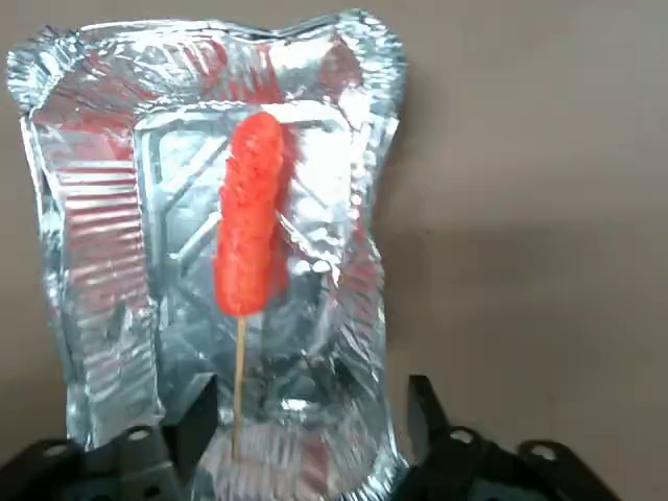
> Report the depth value at the sausage at (248, 213). (in centimetres) Roughly is fine.
19
> Looking at this picture, how long is the sausage at (248, 213)? (in centimetres) Roughly is fine.
10
> If you stretched a string from the sausage at (248, 213) straight to the aluminum foil pan at (99, 240), how long would it be? (in centimetres) Roughly is fine.
7
> How far is the aluminum foil pan at (99, 240) from where the picture was taken? (in centimetres) Roughly is fine.
19
